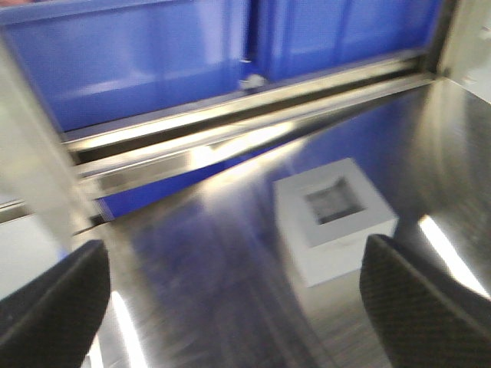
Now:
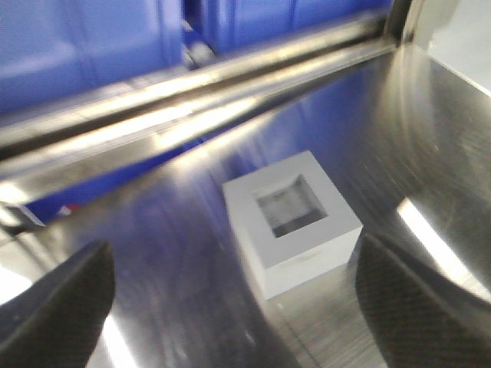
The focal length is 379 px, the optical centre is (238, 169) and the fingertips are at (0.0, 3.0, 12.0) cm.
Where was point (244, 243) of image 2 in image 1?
[289, 233]
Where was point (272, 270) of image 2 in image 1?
[315, 250]
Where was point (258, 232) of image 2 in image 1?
[304, 220]
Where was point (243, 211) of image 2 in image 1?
[291, 203]
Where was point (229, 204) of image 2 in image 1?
[278, 199]
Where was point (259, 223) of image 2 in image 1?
[305, 213]
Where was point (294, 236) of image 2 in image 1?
[335, 224]
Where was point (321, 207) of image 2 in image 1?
[359, 202]
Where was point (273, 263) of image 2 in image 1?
[317, 243]
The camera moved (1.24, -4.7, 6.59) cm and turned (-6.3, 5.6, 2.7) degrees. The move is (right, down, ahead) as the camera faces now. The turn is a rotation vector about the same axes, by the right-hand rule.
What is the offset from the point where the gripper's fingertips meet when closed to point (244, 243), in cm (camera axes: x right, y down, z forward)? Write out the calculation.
In image 1: (289, 233)
Lens distortion: small
Corrected for the turn = (289, 233) rotated by (6.3, -5.6, -2.7) degrees = (253, 189)
Disparity in y = 189 - 243 = -54 px
Pixels from centre = 189 - 169 = 20 px
Depth = (focal length * move down - pixels from centre * move ahead) / disparity = (379 * (-4.7) - 20 * 6.59) / (-54) = (-1781.3 - 131.8) / (-54) = -1913.1 / (-54) = 35.4 cm
Right of the camera = (x - centre x) * depth / focal length = (244 - 238) * 35.4 / 379 = 0.6 cm
Down from the camera = (y - centre y) * depth / focal length = (243 - 169) * 35.4 / 379 = 6.9 cm
Offset = (right, down, depth) - fingertips = (0.6, 6.9, 35.4) - (0.0, 3.0, 12.0) = (0.6, 3.9, 23.4) cm
Would closing now pinch that exact spot? no
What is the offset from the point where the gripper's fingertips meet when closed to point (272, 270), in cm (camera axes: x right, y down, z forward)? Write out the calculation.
In image 1: (315, 250)
Lens distortion: small
Corrected for the turn = (315, 250) rotated by (6.3, -5.6, -2.7) degrees = (279, 204)
Disparity in y = 204 - 270 = -66 px
Pixels from centre = 204 - 169 = 35 px
Depth = (focal length * move down - pixels from centre * move ahead) / disparity = (379 * (-4.7) - 35 * 6.59) / (-66) = (-1781.3 - 230.65) / (-66) = -2011.95 / (-66) = 30.5 cm
Right of the camera = (x - centre x) * depth / focal length = (272 - 238) * 30.5 / 379 = 2.7 cm
Down from the camera = (y - centre y) * depth / focal length = (270 - 169) * 30.5 / 379 = 8.1 cm
Offset = (right, down, depth) - fingertips = (2.7, 8.1, 30.5) - (0.0, 3.0, 12.0) = (2.7, 5.1, 18.5) cm
Would closing now pinch that exact spot? no
